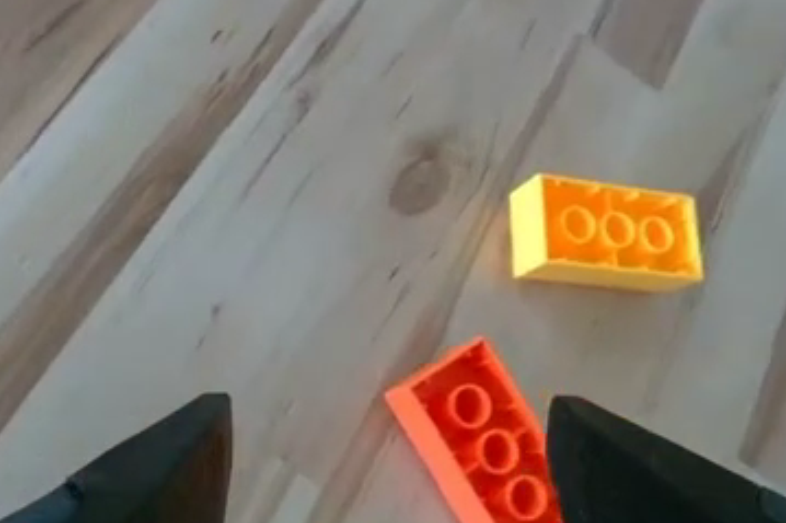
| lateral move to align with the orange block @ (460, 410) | Right 3 cm. |
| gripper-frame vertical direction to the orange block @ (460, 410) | Down. |
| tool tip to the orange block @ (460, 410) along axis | 10 cm. |
